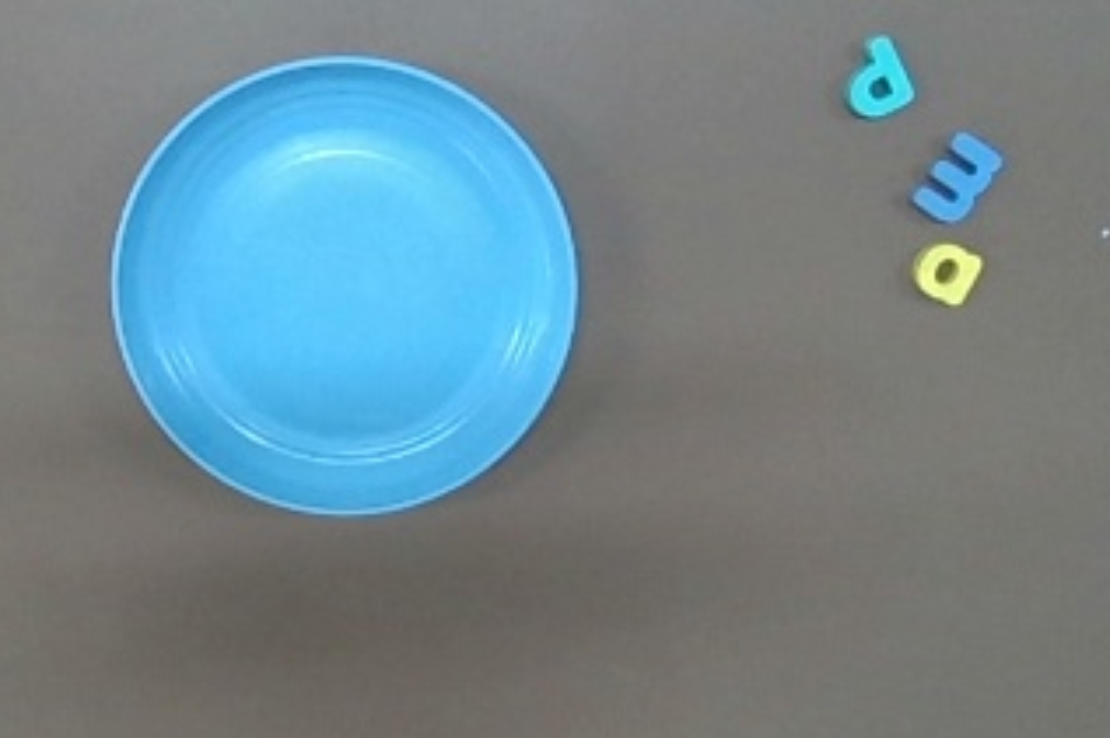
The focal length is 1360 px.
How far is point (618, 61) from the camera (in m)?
0.58
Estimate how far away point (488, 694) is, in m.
0.64
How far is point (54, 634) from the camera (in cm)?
63.6
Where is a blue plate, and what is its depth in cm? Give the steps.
Position in the image: (344, 288)
Edges: (110, 286), (579, 286)
Size in the image = 579 - 110 = 469 px
True size ~ 20.0 cm
Depth = focal length * true size / size in the image = 1360 * 20.0 / 469 = 58.0 cm
